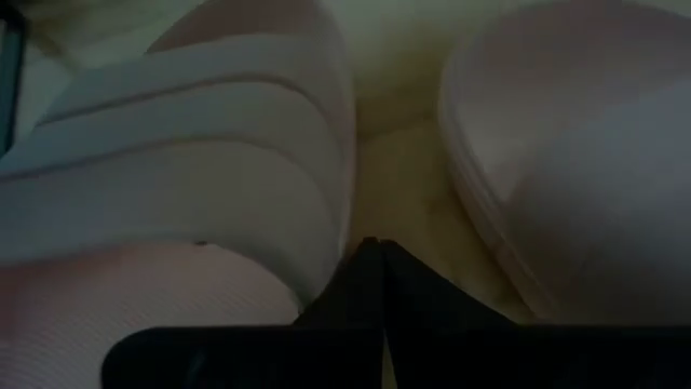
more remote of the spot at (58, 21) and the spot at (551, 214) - The spot at (58, 21).
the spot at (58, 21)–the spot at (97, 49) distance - 0.04 m.
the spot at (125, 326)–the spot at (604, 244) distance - 0.15 m.
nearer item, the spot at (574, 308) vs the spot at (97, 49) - The spot at (574, 308).
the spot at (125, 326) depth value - 0.11 m.
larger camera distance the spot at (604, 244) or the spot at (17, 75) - The spot at (17, 75).
